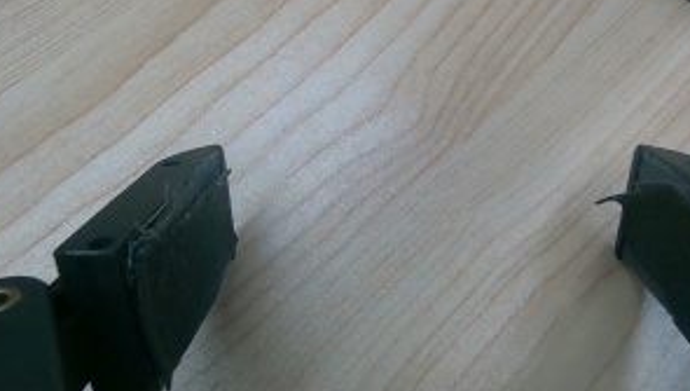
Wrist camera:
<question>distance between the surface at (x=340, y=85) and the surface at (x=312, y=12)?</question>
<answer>It comes to 0.024 m.</answer>
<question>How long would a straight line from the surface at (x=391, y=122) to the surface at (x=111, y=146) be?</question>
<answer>I get 0.065 m.</answer>
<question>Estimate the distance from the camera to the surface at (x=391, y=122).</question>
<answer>0.118 m, roughly.</answer>
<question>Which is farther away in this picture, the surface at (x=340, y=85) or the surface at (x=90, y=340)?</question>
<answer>That would be the surface at (x=340, y=85).</answer>
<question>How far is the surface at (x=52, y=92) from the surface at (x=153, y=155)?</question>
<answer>Roughly 0.033 m.</answer>
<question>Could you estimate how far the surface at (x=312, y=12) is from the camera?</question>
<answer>Maybe 0.132 m.</answer>
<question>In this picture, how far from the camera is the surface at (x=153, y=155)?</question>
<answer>It's about 0.119 m away.</answer>
